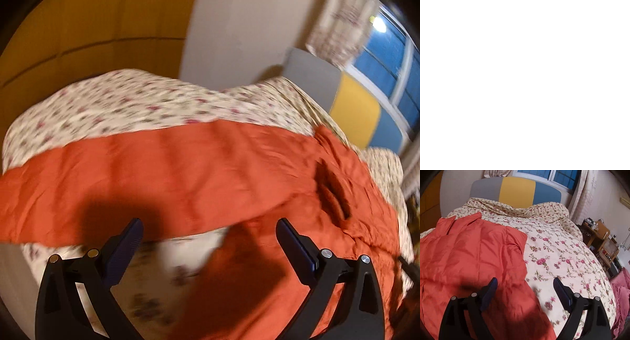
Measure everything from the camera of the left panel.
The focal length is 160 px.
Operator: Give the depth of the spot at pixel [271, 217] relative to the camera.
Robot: Approximately 15.9 cm.
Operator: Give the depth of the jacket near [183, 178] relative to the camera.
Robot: Approximately 16.5 cm.
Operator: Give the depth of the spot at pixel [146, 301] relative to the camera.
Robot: Approximately 9.9 cm.
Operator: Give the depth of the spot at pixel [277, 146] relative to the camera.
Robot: Approximately 24.5 cm.
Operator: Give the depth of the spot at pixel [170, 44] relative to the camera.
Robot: Approximately 104.2 cm.
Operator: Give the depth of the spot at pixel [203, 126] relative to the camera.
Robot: Approximately 23.4 cm.
